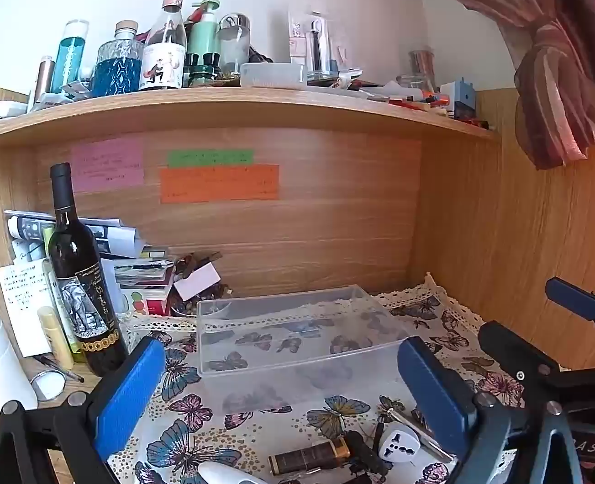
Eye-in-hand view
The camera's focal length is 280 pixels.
**How far do you reckon the spot at (497,103) is from the spot at (202,38)? Use meters. Digits only.**
0.470

**What is the depth value of the spot at (202,38)? Use meters. Digits only.**
0.317

**What's the camera's distance to the spot at (297,128)? Use meters. Digits only.**
0.469

**Estimate, in the real 3D scene, the distance from the spot at (316,448) to the spot at (150,151). Use meters. Digits only.**
0.481

**Using depth, how far is the spot at (297,128) from the spot at (262,145)? Use meters. Digits only.**
0.069

**Need to know how much deeper the spot at (399,296) is than the spot at (150,151). Use meters. Digits only.**
0.127

**Quick one: depth of the spot at (262,145)? Use meters. Digits only.**
0.462

**What is the distance between the camera and the spot at (497,103)? Use meters. Digits only.**
0.333

